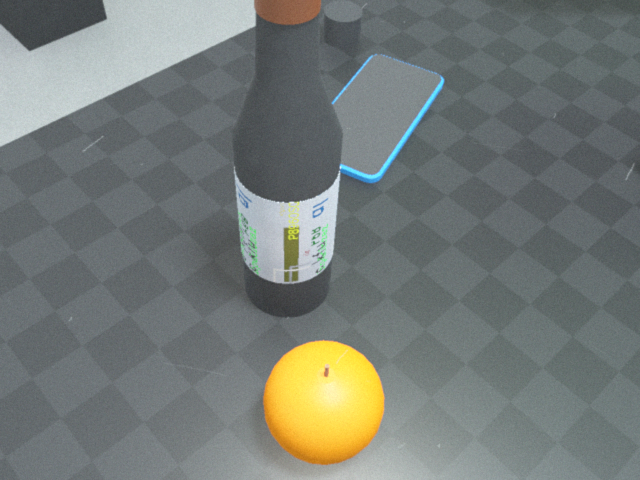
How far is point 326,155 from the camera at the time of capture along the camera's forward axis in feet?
1.12

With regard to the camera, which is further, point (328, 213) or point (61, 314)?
point (61, 314)

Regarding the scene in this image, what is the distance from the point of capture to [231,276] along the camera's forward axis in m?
0.47

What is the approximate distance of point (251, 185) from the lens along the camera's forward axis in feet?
1.16

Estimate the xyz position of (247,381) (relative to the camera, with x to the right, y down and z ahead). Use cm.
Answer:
(-4.5, 8.9, 41.4)

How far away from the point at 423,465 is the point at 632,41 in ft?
1.65

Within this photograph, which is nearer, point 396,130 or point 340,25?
point 396,130

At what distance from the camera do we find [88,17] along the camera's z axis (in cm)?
220.6

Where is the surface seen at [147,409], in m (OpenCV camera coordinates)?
(-0.104, 0.103, 0.400)

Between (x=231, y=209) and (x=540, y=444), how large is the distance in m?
0.27

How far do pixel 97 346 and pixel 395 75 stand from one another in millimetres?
352

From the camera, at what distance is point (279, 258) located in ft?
1.29

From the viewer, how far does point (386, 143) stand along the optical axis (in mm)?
545

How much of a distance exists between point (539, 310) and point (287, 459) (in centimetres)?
20.1

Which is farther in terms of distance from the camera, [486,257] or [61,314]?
[486,257]

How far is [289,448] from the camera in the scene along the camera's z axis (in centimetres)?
35.5

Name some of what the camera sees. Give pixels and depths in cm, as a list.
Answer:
- phone (381, 113): 56.9 cm
- cylinder (342, 24): 62.0 cm

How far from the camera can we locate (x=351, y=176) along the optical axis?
20.82 inches
